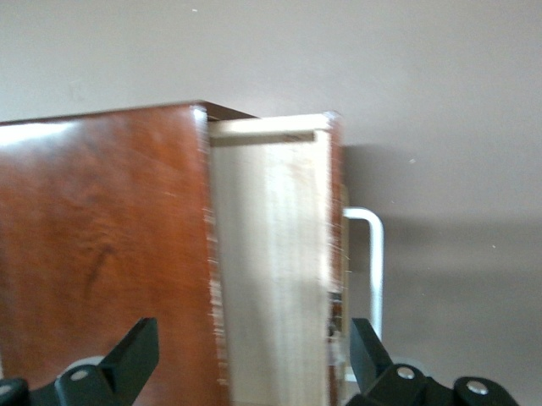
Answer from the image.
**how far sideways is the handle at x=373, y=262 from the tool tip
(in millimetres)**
right 141

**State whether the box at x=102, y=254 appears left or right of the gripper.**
left

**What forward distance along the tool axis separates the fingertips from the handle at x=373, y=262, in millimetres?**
267

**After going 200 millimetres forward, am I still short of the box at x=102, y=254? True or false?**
false

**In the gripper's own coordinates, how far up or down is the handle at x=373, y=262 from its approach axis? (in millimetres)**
down 35

